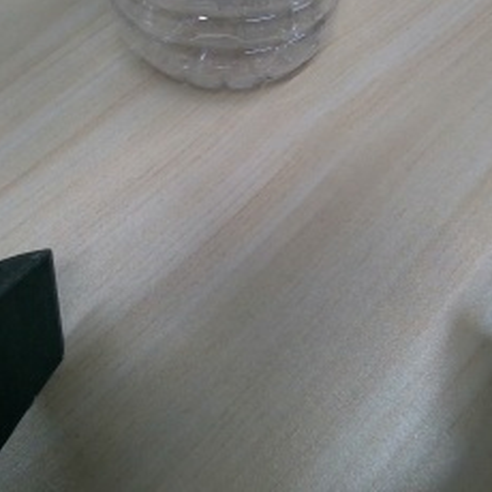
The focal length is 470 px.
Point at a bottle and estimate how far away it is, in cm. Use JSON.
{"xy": [225, 33], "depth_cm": 12.2}
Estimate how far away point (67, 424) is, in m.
0.092
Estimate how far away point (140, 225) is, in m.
0.112
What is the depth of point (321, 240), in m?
0.110
